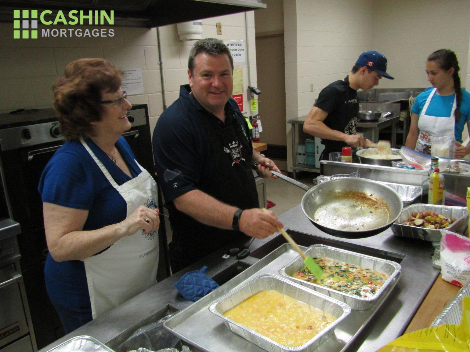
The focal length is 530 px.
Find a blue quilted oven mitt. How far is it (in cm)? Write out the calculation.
Position in the image: (195, 285)
Edge pixels: (176, 289), (214, 281)
Apparent size = √((214 − 176)² + (289 − 281)²) = 39 px
Physical size ≈ 11.1 cm
Depth = focal length × physical size ÷ apparent size = 530 × 11.1 ÷ 39 = 150.8 cm
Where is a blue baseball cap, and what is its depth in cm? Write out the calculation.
Position in the image: (374, 62)
Edge pixels: (360, 54), (394, 78)
Apparent size = √((394 − 360)² + (78 − 54)²) = 42 px
Physical size ≈ 21.0 cm
Depth = focal length × physical size ÷ apparent size = 530 × 21.0 ÷ 42 = 265.0 cm
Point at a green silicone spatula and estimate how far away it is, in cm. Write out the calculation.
Position in the image: (306, 258)
Edge pixels: (263, 208), (321, 278)
Apparent size = √((321 − 263)² + (278 − 208)²) = 91 px
Physical size ≈ 26.7 cm
Depth = focal length × physical size ÷ apparent size = 530 × 26.7 ÷ 91 = 155.5 cm
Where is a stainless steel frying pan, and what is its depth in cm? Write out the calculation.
Position in the image: (350, 206)
Edge pixels: (271, 172), (401, 212)
Apparent size = √((401 − 271)² + (212 − 172)²) = 136 px
Physical size ≈ 44.8 cm
Depth = focal length × physical size ÷ apparent size = 530 × 44.8 ÷ 136 = 174.6 cm
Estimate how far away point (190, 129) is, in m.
1.75
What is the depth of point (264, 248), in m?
1.80
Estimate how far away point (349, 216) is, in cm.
172.2
